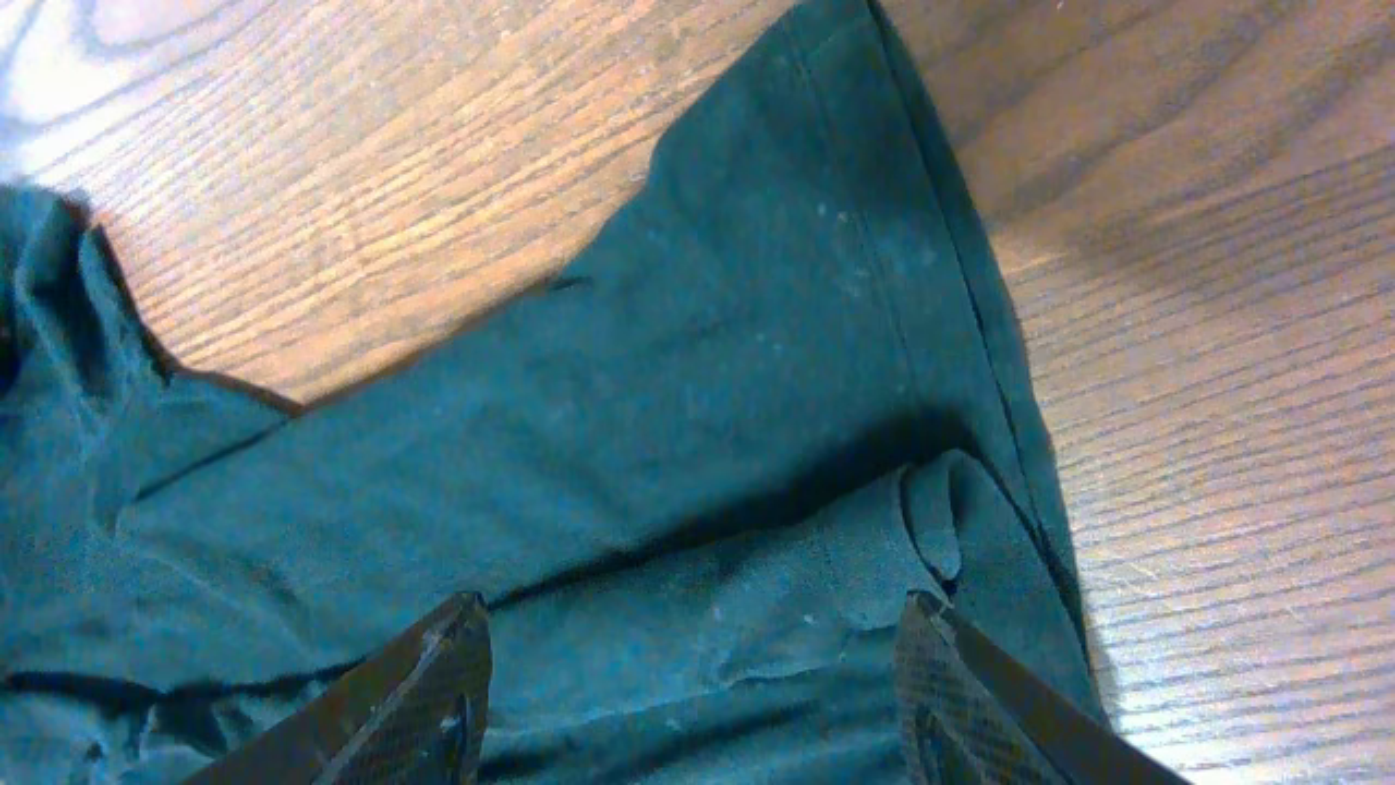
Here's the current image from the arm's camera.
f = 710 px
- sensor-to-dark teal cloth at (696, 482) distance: 222 mm
